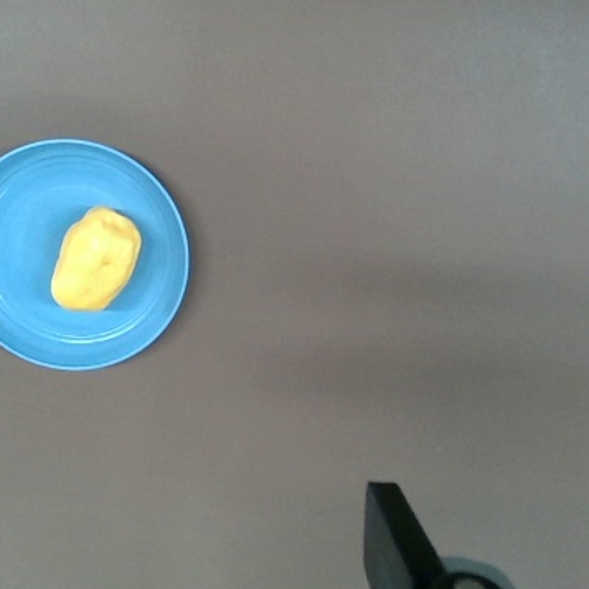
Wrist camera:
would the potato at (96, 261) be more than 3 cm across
Yes

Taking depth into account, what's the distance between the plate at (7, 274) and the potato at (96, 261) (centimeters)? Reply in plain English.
The segment joining the plate at (7, 274) and the potato at (96, 261) has a length of 10.2 cm.

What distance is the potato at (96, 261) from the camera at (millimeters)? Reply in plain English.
Looking through the camera, the potato at (96, 261) is about 503 mm away.

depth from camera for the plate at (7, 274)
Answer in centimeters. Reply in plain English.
The estimated depth of the plate at (7, 274) from the camera is 55.4 cm.

